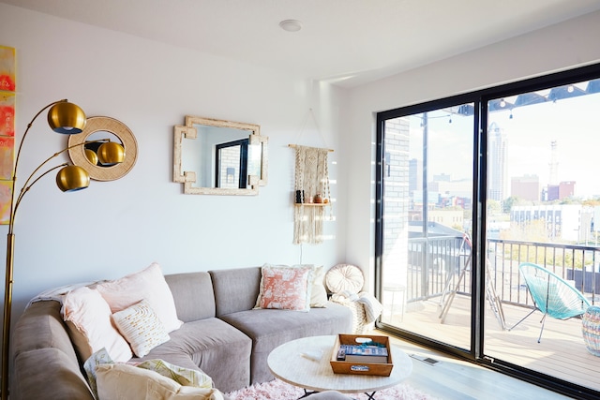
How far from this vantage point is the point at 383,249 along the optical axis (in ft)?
14.1

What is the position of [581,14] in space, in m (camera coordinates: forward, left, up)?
(2.69, -1.93, 1.27)

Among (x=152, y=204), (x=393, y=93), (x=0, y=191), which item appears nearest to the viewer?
(x=0, y=191)

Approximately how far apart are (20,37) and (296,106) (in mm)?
2374

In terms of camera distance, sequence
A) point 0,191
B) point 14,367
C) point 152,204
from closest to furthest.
1. point 14,367
2. point 0,191
3. point 152,204

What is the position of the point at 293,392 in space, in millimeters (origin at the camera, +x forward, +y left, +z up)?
(2730, 42, -1346)

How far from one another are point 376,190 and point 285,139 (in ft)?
3.78

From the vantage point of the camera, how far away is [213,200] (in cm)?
355

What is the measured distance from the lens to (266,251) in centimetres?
390

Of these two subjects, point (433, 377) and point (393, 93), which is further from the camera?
point (393, 93)

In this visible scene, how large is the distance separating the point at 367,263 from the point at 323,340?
1.79 metres

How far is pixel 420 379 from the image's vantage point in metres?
3.01

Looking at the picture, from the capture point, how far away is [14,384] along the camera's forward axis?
143 cm

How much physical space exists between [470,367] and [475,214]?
129 centimetres

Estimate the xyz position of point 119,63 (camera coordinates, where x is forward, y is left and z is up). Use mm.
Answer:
(3084, 1421, 1078)

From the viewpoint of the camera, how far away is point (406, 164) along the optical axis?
13.4 feet

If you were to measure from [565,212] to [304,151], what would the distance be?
2367 mm

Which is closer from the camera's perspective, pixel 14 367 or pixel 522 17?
pixel 14 367

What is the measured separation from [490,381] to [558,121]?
6.71ft

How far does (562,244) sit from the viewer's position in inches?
114

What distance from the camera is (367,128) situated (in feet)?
14.2

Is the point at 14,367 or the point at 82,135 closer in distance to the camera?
the point at 14,367

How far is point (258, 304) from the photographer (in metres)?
3.41
